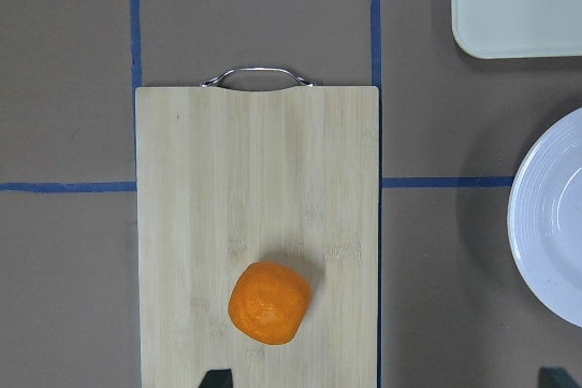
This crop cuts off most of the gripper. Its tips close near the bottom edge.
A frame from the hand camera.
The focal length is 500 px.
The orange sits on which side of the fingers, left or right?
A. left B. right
A.
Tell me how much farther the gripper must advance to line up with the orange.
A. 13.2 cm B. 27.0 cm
B.
